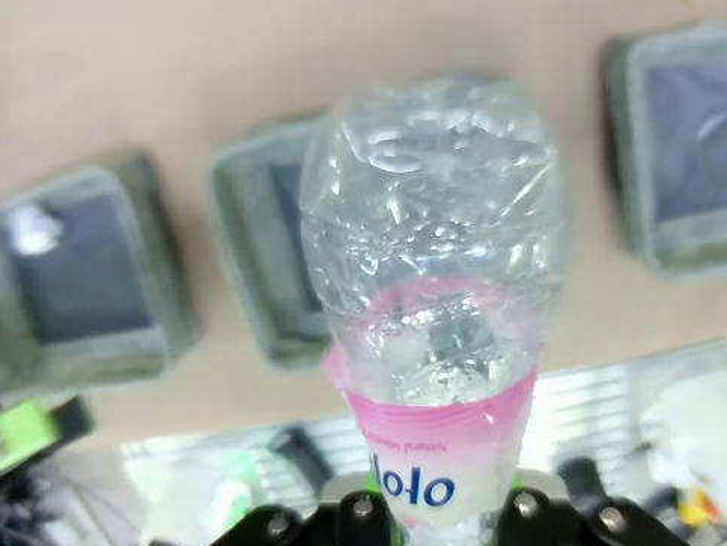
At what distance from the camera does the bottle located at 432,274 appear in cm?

8.4

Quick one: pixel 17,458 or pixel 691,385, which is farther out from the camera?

pixel 691,385

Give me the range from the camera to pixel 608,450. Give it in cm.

78.3

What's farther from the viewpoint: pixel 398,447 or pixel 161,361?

pixel 161,361

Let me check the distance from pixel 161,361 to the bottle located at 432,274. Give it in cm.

54.6

